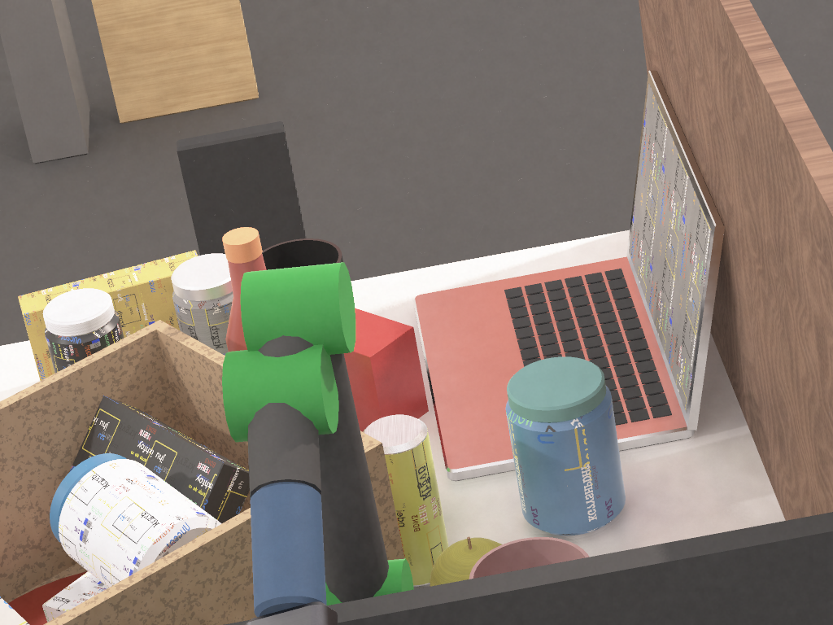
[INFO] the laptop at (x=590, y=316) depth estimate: 7.8 feet.
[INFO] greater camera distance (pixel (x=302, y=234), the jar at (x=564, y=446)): Pixel (x=302, y=234).
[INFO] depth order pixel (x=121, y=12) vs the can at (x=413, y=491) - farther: Pixel (x=121, y=12).
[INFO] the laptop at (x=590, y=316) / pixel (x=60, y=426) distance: 1.7 feet.
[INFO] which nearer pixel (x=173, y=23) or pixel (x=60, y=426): Pixel (x=60, y=426).
